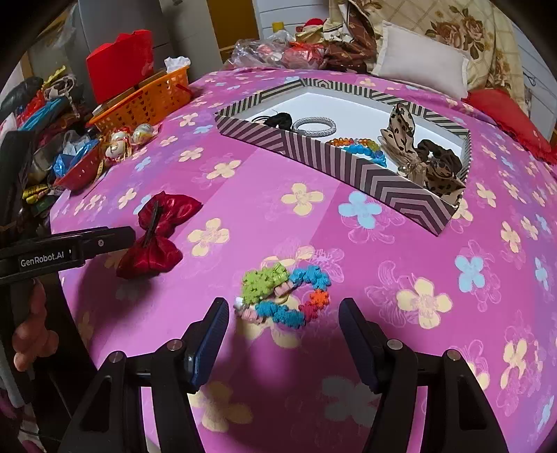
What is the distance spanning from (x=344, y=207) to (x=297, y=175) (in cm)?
6.4

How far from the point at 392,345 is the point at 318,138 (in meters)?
0.249

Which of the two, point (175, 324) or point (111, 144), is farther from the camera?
point (111, 144)

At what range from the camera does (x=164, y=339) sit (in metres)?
0.133

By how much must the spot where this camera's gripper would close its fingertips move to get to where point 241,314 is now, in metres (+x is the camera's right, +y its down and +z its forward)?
(-0.027, 0.009, 0.009)

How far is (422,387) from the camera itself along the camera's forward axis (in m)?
0.092

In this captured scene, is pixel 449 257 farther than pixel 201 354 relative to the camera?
Yes

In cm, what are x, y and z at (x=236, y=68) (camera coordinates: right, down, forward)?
(-18.2, -74.5, 64.9)

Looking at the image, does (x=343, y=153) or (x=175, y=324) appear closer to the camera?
(x=175, y=324)

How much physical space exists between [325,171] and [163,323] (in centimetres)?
20.1

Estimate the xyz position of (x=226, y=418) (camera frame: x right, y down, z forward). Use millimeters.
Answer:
(-34, 107, 100)

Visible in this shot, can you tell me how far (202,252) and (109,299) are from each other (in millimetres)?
114

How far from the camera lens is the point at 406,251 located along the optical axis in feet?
0.484

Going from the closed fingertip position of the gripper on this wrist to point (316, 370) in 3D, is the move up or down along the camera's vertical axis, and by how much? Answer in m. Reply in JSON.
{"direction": "down", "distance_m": 0.037}

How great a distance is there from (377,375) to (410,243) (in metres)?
0.123

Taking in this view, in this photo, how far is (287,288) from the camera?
0.446ft

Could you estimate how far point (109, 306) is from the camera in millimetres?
154

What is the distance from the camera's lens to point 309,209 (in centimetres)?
18.3

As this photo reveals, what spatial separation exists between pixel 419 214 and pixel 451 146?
20.5 cm

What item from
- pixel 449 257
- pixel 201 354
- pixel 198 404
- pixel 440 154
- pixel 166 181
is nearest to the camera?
pixel 201 354

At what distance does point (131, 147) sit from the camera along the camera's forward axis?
1.116 ft

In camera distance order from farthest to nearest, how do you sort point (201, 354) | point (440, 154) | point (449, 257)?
point (440, 154) → point (449, 257) → point (201, 354)

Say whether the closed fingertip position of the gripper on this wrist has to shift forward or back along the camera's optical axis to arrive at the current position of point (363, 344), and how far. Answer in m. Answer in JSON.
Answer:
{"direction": "back", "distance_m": 0.052}

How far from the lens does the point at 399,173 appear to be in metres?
0.188

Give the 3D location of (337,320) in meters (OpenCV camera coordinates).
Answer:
(0.036, 0.047, 0.129)

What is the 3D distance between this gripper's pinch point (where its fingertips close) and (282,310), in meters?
0.005

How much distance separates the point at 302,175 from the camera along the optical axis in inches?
8.27
